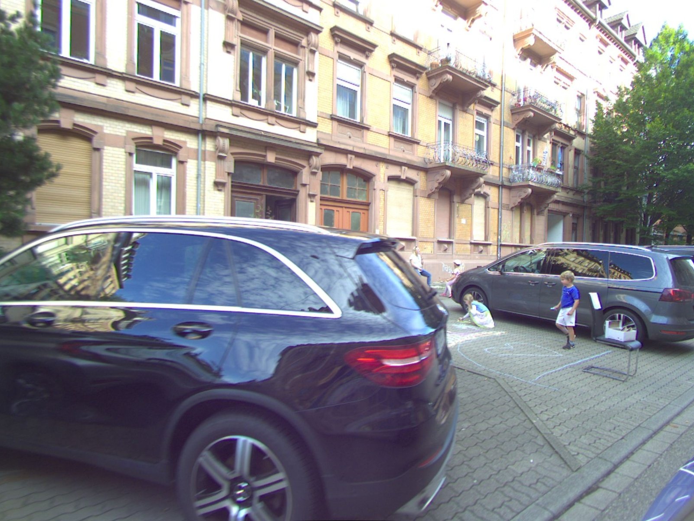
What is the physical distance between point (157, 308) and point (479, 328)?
234 inches

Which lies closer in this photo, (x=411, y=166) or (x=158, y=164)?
(x=158, y=164)

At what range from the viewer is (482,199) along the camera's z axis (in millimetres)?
20381

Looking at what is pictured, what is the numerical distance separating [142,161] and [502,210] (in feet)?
53.1

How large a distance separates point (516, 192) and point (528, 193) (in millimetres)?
618

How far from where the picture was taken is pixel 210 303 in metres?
3.26

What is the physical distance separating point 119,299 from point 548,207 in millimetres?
25190

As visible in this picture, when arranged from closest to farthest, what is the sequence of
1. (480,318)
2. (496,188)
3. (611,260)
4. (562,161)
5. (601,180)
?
(611,260) → (480,318) → (496,188) → (562,161) → (601,180)

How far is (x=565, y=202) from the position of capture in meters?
25.5

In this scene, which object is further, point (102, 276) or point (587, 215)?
point (587, 215)

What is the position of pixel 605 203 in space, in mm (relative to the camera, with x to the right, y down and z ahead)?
(15199, -3237, 25216)

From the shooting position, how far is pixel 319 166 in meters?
13.7

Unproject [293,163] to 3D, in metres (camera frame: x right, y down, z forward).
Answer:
(-1.66, -2.90, 13.38)

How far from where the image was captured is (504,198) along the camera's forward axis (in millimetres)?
21075

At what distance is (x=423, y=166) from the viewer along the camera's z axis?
17250mm

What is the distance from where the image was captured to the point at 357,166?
49.6 feet

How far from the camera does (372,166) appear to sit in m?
15.5

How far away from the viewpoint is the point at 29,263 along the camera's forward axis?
2.77 m

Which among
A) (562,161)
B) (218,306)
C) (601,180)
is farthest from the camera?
(601,180)

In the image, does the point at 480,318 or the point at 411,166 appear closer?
the point at 480,318

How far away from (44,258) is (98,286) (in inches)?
24.2

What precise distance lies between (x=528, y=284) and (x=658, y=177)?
2165cm

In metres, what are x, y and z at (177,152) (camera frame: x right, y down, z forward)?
(-4.43, -2.73, 11.25)
